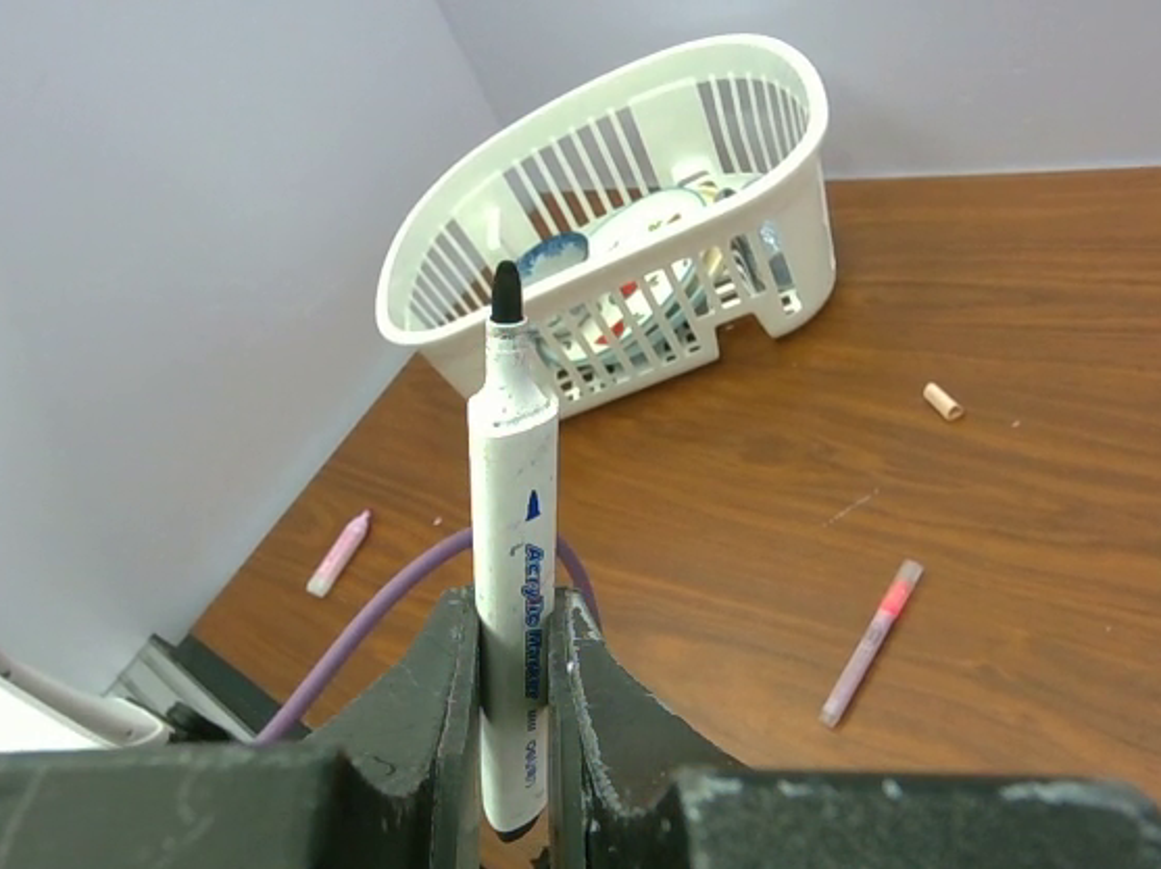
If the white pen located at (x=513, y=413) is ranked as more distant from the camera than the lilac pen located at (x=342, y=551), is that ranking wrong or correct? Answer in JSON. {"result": "wrong"}
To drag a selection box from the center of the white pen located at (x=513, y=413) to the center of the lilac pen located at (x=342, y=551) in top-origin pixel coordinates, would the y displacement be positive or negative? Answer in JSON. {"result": "positive"}
